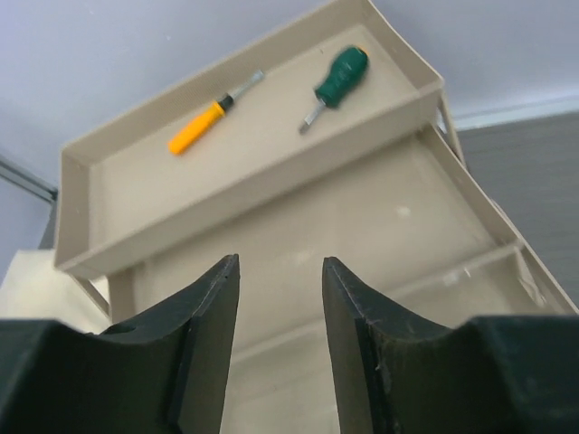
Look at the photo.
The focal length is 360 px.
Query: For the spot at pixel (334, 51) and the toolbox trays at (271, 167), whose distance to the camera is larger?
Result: My answer is the spot at pixel (334, 51).
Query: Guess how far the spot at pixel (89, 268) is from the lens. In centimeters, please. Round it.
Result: Approximately 34cm.
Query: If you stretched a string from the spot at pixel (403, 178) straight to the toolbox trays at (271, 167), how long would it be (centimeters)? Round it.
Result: ~15cm
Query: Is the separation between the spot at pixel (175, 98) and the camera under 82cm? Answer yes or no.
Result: yes
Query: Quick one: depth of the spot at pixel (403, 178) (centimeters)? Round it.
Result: Maybe 37cm.
